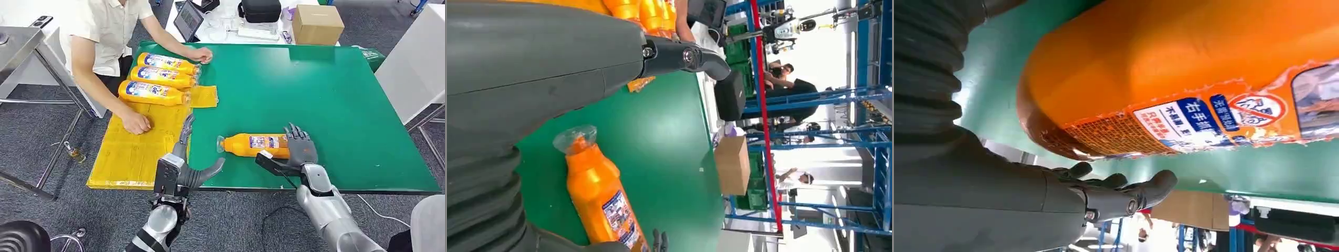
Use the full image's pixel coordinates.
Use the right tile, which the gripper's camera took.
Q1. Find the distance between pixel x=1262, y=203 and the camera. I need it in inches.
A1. I'd estimate 27 in.

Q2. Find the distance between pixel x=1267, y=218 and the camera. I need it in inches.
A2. I'd estimate 30 in.

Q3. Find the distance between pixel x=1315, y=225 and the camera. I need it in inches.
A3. I'd estimate 27 in.

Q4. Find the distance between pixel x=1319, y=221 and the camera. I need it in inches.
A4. I'd estimate 27 in.

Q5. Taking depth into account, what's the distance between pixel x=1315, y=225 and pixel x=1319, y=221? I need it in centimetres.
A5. It's about 2 cm.

